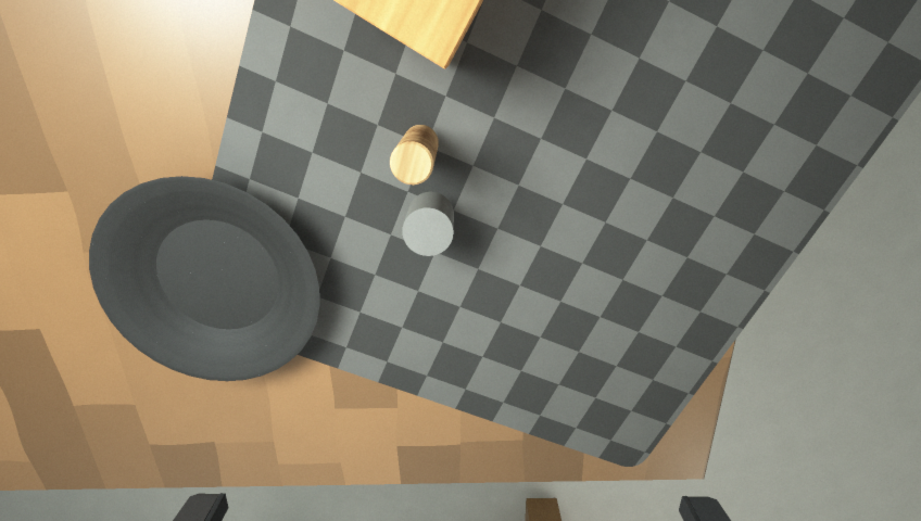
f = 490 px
up/down move to align with the cylinder located at (415,155) (tool frame) - 5.6cm up
closest to fingertips between the cylinder located at (429,224) and the plate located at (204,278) - The cylinder
Image up/down needed from the tool axis for point (274,84) - Up
point (739,218) vertical alignment error from the gripper's centerline, hand camera - 0.5cm up
fingertip-to-cylinder located at (415,155) lateral offset - 1.9cm left
left or right from the jaws to point (739,218) - Right
hand lateral shift for point (274,84) - 10.4cm left
